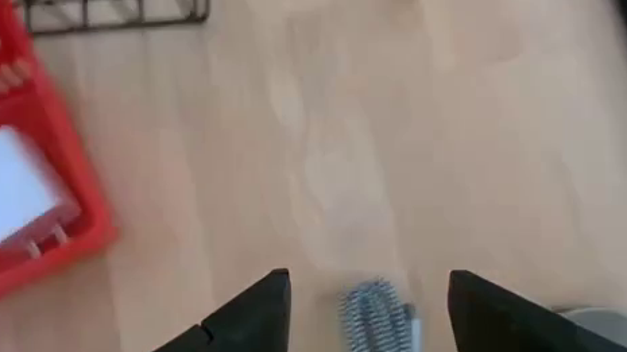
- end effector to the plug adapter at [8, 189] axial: 3.2 inches
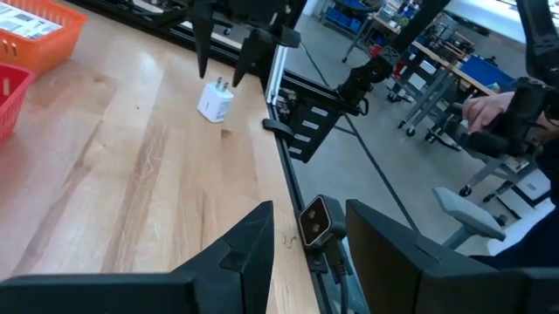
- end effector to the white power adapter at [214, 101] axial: 12.1 inches
